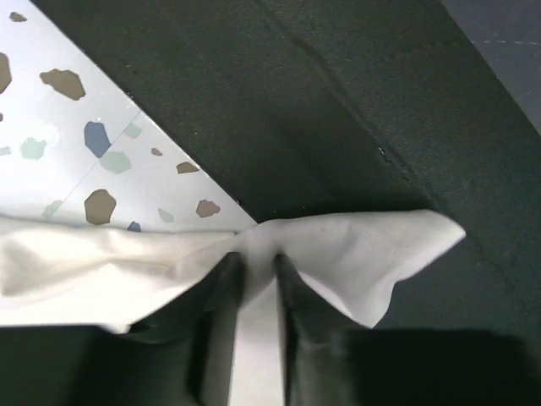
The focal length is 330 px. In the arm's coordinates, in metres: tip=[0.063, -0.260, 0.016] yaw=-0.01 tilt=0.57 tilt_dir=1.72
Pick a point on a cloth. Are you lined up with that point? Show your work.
Cloth: at (363, 254)
Going straight down, the gripper lands at: (257, 260)
Offset right in the image ≈ 0.045 m
Offset up in the image ≈ 0.007 m
Image right, in the arm's axes = (cos(yaw), sin(yaw)) = (cos(-0.01), sin(-0.01)) = (1.000, -0.010)
Image up, in the arm's axes = (-sin(yaw), cos(yaw)) = (0.010, 1.000)
Move = offset right × image right + offset up × image up = 0.045 × (1.000, -0.010) + 0.007 × (0.010, 1.000) = (0.045, 0.007) m
New position = tip + move = (0.063, -0.260) + (0.045, 0.007) = (0.108, -0.253) m
Distance to move = √(0.045² + 0.007²) = 0.046 m
Lined up (within 0.02 m)? 0.046 ≥ 0.02, so no
